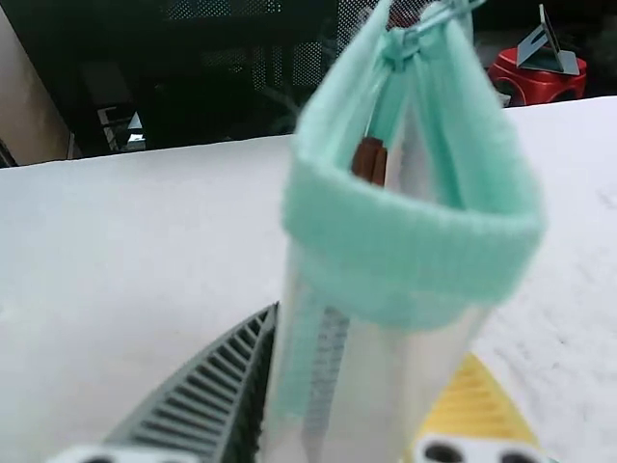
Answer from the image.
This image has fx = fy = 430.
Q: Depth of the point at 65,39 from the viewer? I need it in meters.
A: I'd say 1.397 m.
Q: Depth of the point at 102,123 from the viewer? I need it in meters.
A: I'd say 1.615 m.
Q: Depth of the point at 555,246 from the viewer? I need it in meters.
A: I'd say 0.357 m.
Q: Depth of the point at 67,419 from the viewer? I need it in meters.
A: I'd say 0.252 m.
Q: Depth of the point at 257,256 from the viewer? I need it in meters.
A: I'd say 0.353 m.
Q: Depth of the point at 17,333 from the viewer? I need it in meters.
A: I'd say 0.298 m.
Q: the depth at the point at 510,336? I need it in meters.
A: 0.291 m from the camera.
